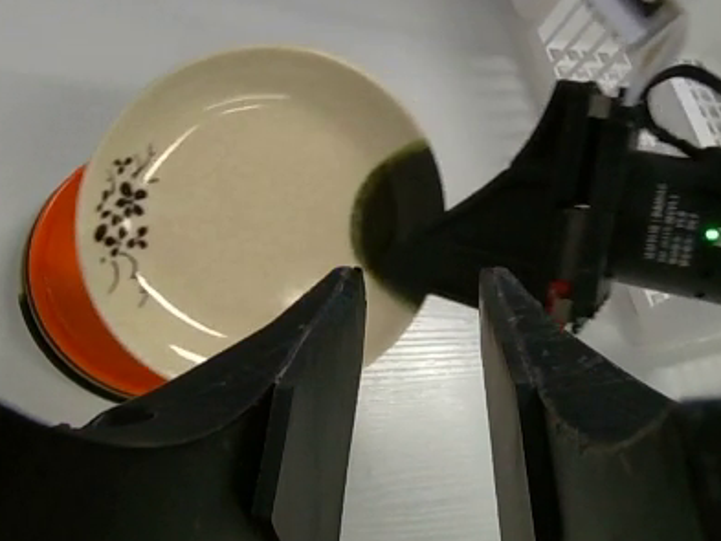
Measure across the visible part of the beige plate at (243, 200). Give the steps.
Real size ~ 13.9 cm
Edge pixels: (86, 289), (379, 87)
Apparent size = sqrt((379 - 86)**2 + (289 - 87)**2) = 356 px
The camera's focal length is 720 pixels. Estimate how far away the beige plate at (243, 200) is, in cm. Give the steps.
Depth = focal length * real size / apparent size = 720 * 13.9 / 356 = 28.1 cm
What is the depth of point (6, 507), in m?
0.04
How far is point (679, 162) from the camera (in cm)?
28.1
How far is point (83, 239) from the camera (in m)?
0.27
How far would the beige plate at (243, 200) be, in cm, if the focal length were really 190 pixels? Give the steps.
Depth = focal length * real size / apparent size = 190 * 13.9 / 356 = 7.4 cm
